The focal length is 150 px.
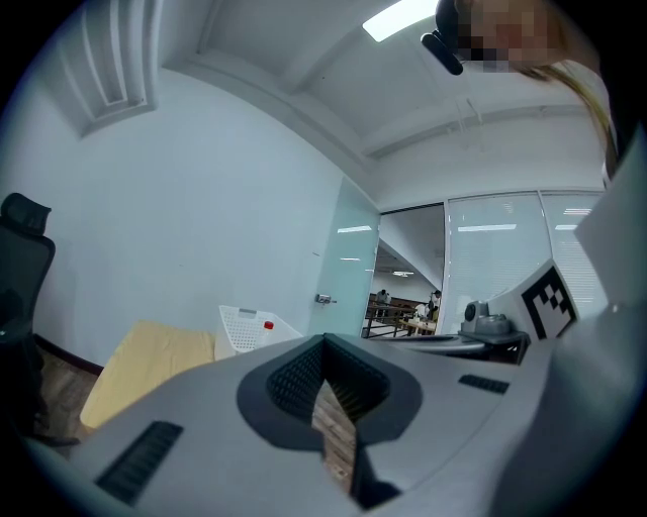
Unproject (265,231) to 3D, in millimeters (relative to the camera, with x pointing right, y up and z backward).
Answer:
(-447, 213, -1150)

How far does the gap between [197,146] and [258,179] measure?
20.81 inches

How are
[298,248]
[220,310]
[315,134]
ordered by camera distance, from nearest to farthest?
[220,310], [298,248], [315,134]

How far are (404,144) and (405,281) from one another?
12.248 feet

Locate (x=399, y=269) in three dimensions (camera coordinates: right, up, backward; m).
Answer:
(2.340, -0.316, -4.316)

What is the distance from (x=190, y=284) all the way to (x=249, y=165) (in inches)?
38.45

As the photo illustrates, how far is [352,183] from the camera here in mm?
1710

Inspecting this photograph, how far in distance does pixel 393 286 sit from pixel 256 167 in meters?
4.725

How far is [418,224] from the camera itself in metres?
2.964

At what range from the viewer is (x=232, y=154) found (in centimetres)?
93.2

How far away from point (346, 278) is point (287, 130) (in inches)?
65.41

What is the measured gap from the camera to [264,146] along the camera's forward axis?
1.091 meters

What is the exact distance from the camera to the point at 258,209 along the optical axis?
3.624 ft

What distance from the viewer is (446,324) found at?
118.2 cm

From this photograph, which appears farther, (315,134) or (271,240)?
(315,134)

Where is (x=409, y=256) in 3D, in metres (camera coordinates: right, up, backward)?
(2.123, 0.041, -3.405)

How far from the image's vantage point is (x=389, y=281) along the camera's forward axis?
14.880 ft

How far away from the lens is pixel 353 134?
79.08 inches

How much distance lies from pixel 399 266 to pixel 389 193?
2815 millimetres

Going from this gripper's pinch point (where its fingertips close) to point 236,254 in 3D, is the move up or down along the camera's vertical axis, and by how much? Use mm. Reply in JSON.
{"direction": "up", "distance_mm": 80}

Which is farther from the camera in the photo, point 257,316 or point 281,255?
point 281,255

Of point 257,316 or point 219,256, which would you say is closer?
point 257,316

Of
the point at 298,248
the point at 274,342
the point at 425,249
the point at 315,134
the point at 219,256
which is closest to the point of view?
the point at 274,342

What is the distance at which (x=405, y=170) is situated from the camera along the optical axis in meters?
1.975

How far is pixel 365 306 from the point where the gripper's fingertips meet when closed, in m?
1.968

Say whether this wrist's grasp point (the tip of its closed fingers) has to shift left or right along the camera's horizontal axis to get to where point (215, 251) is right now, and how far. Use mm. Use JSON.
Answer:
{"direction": "left", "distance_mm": 733}

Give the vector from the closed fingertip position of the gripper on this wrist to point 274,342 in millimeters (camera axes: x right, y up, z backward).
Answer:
(-211, -306, -478)
